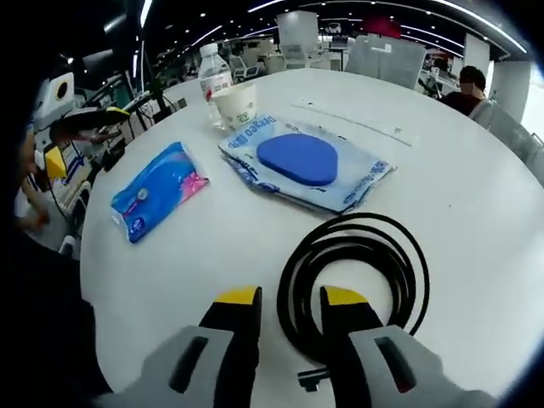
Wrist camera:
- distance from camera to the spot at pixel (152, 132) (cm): 45
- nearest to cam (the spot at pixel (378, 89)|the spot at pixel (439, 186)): spot at pixel (439, 186)
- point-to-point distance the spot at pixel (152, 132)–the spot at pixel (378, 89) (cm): 83
